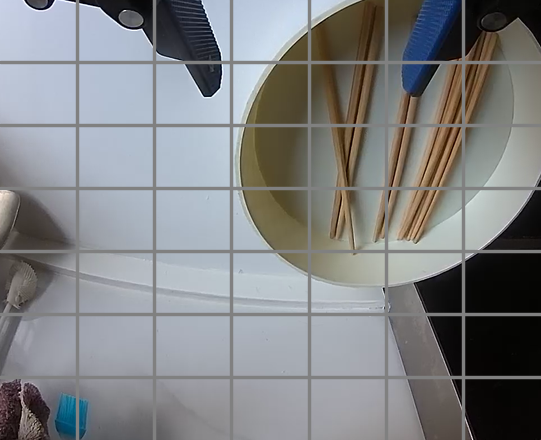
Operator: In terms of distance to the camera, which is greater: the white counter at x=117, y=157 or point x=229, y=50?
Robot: white counter at x=117, y=157
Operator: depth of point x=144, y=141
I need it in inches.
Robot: 12.5
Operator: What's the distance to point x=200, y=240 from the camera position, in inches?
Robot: 15.8
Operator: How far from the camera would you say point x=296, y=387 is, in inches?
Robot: 13.4
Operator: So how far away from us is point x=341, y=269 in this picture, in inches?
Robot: 13.4
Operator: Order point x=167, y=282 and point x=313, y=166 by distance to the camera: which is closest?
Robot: point x=313, y=166
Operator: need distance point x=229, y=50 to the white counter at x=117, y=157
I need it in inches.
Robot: 6.4
